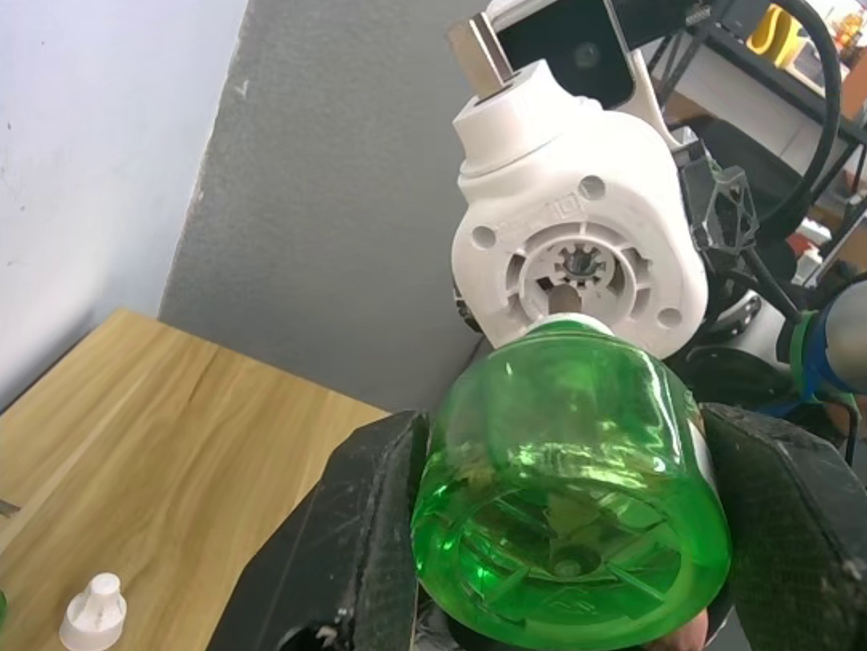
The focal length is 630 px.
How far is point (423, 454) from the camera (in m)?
0.096
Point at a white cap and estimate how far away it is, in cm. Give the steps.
Pixel: (93, 611)
Opposite edges: (70, 604), (122, 625)
Span in pixels = sqrt((122 - 70)**2 + (625 - 604)**2) = 56 px
True span ~ 2.6 cm
Depth = focal length * true span / span in pixels = 630 * 2.6 / 56 = 29.2 cm
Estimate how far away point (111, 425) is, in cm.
43.0
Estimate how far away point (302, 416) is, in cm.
52.9
